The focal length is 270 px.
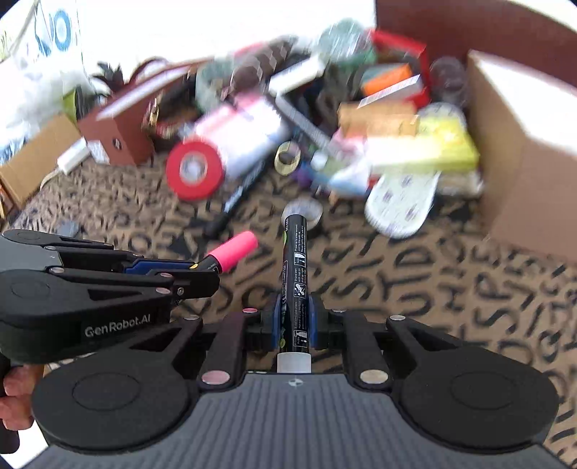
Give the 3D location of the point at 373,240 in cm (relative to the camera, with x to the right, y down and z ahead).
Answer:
(7.2, 0.6, 24.3)

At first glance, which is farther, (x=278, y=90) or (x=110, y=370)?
(x=278, y=90)

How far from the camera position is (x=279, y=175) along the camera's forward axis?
330mm

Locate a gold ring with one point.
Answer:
(287, 158)

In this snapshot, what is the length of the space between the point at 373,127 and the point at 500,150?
0.133 m

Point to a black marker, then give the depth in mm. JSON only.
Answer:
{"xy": [295, 274], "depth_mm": 149}

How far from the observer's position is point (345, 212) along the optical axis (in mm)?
272

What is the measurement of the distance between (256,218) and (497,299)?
0.814 feet

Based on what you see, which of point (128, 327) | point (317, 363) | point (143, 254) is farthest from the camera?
point (143, 254)

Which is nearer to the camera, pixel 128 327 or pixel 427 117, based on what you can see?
pixel 128 327

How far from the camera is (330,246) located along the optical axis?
0.246 m

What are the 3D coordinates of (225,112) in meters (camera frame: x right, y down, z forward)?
(-0.091, -0.158, 0.319)

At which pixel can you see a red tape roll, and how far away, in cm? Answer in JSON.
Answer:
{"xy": [195, 170], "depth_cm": 30.9}

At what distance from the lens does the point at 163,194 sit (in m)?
0.340

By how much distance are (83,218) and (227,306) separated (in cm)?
33.3

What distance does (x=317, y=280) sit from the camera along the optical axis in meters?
0.224

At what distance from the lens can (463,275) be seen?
0.200m

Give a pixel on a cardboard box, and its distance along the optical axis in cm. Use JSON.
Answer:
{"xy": [519, 159], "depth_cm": 14.7}

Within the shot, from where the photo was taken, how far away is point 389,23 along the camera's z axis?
0.337 meters

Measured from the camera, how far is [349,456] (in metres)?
0.034

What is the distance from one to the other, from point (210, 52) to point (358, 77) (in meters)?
0.425
